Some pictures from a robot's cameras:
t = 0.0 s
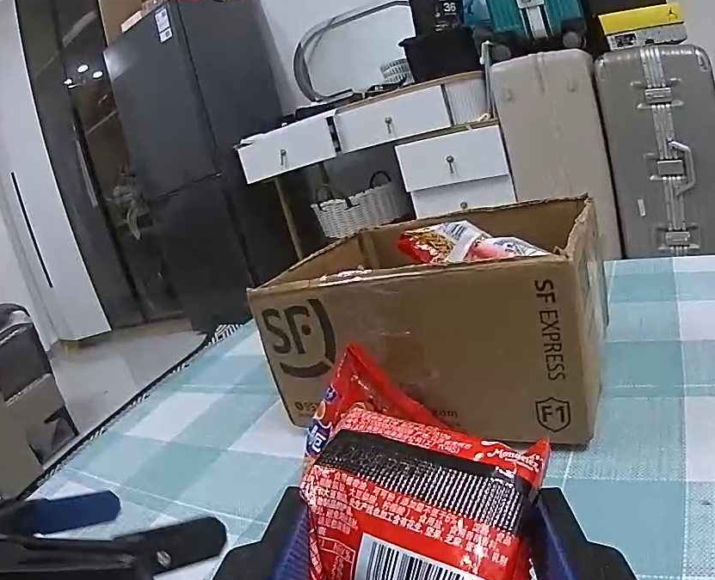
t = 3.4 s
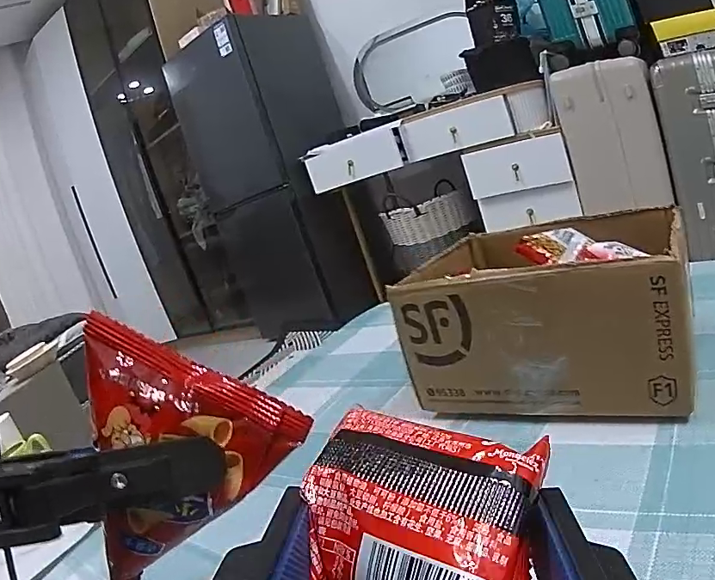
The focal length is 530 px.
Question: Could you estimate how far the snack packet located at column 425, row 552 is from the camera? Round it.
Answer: 10 centimetres.

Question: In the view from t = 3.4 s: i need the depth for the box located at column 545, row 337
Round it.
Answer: 34 centimetres.

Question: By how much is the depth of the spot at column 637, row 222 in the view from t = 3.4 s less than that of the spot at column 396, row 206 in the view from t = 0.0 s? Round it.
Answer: 181 centimetres.

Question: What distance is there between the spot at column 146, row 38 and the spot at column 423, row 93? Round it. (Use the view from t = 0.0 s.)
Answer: 144 centimetres.

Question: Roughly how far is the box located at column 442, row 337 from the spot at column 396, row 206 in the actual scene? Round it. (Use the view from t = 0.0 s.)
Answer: 199 centimetres.

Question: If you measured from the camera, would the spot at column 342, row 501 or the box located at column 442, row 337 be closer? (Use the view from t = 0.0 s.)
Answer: The spot at column 342, row 501.

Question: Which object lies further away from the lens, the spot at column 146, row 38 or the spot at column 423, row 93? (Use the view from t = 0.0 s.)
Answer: The spot at column 146, row 38.

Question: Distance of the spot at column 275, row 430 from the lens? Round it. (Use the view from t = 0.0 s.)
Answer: 41 centimetres.

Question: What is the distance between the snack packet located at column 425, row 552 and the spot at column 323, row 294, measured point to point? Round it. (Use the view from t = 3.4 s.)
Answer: 254 centimetres.

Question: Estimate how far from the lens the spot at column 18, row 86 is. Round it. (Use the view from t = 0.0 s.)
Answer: 291 centimetres.

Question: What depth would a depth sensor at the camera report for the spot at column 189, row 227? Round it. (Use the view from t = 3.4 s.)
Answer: 313 centimetres.

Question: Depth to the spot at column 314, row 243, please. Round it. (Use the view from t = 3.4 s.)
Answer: 257 centimetres.

